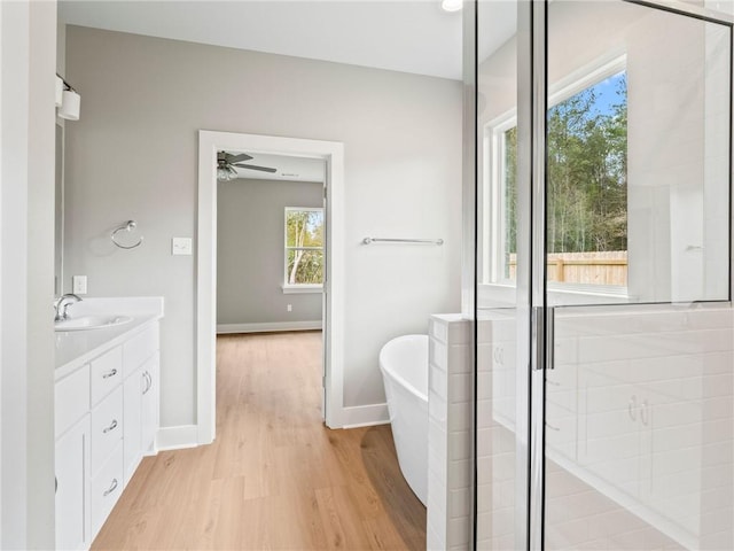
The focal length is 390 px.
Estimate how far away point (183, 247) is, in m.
2.512
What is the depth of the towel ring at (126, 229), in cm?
241.6
